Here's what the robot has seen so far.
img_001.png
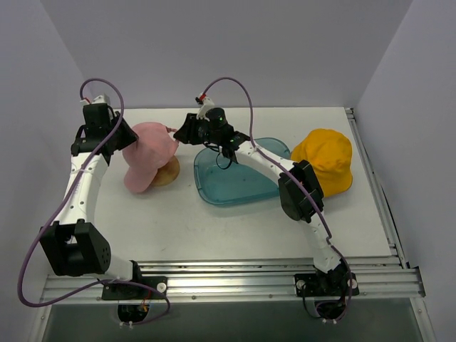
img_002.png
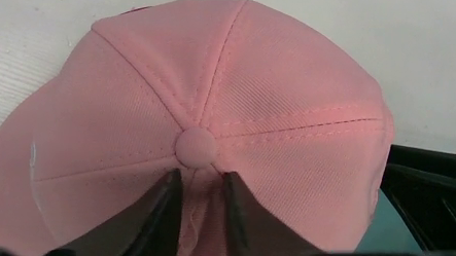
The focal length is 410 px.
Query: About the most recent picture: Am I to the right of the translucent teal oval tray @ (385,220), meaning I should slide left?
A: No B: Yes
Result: A
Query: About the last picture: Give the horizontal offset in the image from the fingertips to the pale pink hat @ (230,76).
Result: right by 0.009 m
